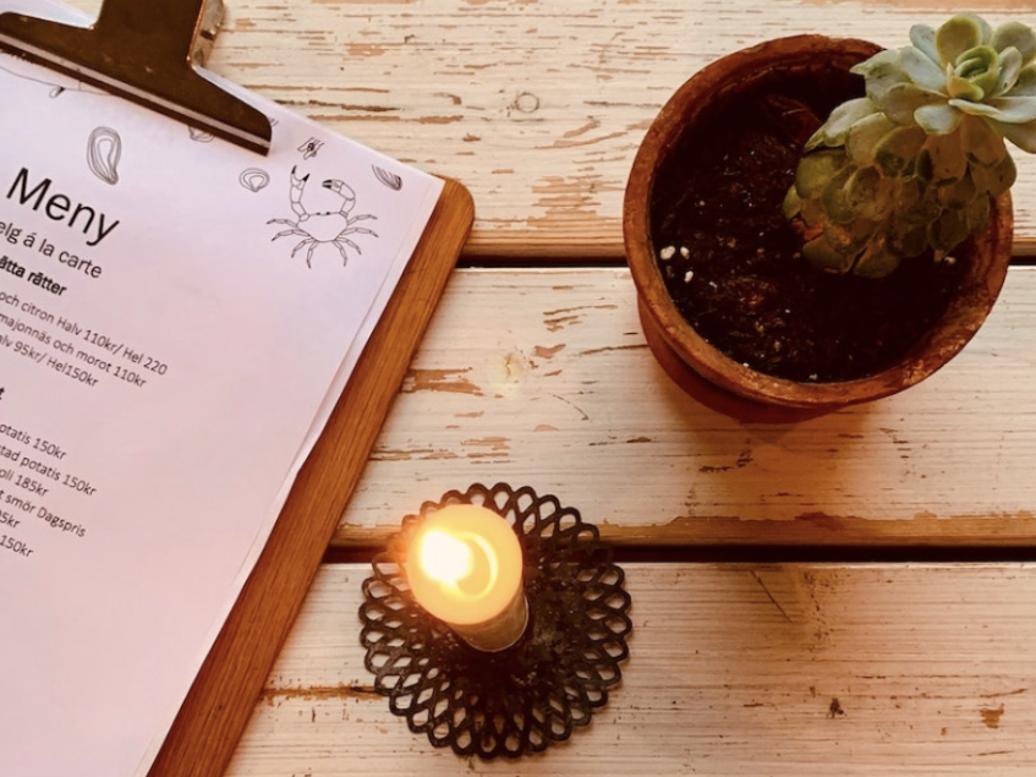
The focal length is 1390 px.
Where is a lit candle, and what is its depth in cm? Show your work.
Pixel: (470, 575)
Edges: (438, 509), (505, 646)
Size in the image = √((505 − 438)² + (646 − 509)²) = 153 px
Real size ≈ 4.4 cm
Distance = focal length × real size / size in the image = 1390 × 4.4 / 153 = 40.0 cm
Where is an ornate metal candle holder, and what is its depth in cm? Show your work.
Pixel: (520, 671)
Edges: (389, 704), (617, 568)
Size in the image = √((617 − 389)² + (704 − 568)²) = 265 px
Real size ≈ 8.7 cm
Distance = focal length × real size / size in the image = 1390 × 8.7 / 265 = 45.6 cm
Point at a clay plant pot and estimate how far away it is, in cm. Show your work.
Pixel: (681, 333)
Edges: (691, 77), (873, 397)
Size in the image = √((873 − 691)² + (397 − 77)²) = 368 px
Real size ≈ 10.8 cm
Distance = focal length × real size / size in the image = 1390 × 10.8 / 368 = 40.8 cm
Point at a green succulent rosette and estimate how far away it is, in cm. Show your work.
Pixel: (920, 148)
Edges: (811, 261), (1032, 32)
Size in the image = √((1032 − 811)² + (261 − 32)²) = 318 px
Real size ≈ 8.3 cm
Distance = focal length × real size / size in the image = 1390 × 8.3 / 318 = 36.3 cm
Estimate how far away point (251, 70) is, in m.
0.484
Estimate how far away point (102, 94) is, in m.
0.470
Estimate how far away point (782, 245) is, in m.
0.432
